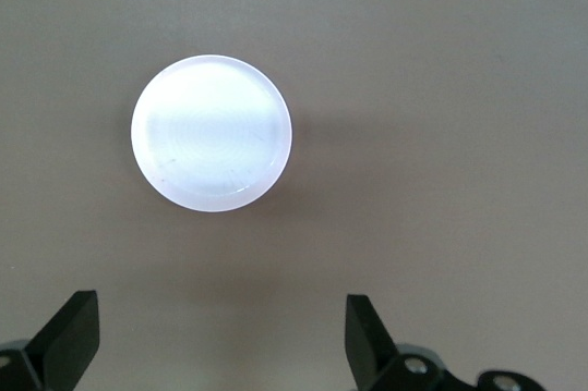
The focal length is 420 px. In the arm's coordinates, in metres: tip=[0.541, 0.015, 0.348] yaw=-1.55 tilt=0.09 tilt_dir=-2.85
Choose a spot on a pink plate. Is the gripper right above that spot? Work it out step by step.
Pink plate: at (212, 133)
Spot straight below the gripper: (234, 141)
Error right in the image ≈ -0.026 m
Error up in the image ≈ 0.011 m
Image right, in the arm's axes = (cos(yaw), sin(yaw)) = (cos(-1.55), sin(-1.55)) = (0.021, -1.000)
Image up, in the arm's axes = (-sin(yaw), cos(yaw)) = (1.000, 0.021)
Move = error right · image right + error up · image up = -0.026 · (0.021, -1.000) + 0.011 · (1.000, 0.021) = (0.010, 0.026) m
New position = tip + move = (0.541, 0.015) + (0.010, 0.026) = (0.551, 0.041) m
Length of the move = √(0.010² + 0.026²) = 0.028 m
Lined up (within 0.02 m)? 0.028 ≥ 0.02, so no
